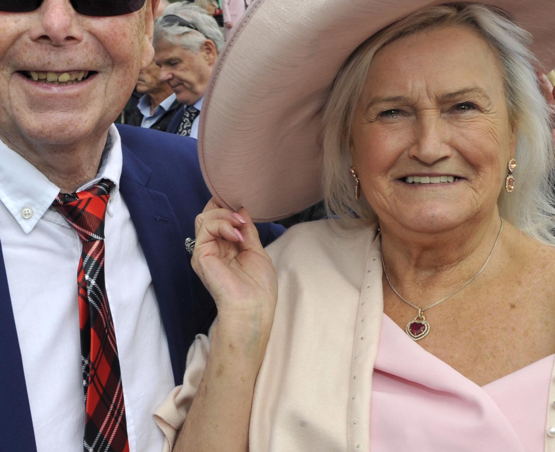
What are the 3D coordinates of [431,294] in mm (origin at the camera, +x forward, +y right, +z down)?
(1908, 373, 164)

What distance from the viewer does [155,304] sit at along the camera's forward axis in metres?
1.91

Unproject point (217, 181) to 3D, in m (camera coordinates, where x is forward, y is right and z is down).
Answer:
(2.00, -0.16, -0.12)

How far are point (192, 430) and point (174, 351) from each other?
208mm

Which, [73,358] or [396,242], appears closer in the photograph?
[73,358]

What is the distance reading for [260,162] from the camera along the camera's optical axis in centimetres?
204

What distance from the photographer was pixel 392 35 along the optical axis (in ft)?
5.89

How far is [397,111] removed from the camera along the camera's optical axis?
1840mm

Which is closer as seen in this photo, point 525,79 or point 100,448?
point 100,448

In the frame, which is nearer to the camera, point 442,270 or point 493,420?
point 493,420

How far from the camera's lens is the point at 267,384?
1.84 metres

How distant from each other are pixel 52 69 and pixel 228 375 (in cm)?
79

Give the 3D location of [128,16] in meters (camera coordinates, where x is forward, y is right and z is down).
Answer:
(1.71, -0.34, -0.47)

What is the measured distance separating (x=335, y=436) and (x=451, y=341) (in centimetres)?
34

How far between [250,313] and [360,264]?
33 cm

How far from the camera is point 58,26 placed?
158 cm

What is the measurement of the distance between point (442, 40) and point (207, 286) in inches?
31.6

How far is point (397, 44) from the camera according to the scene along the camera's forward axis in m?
1.80

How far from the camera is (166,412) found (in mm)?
1797

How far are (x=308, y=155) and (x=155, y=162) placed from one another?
43 cm

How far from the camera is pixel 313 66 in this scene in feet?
5.90
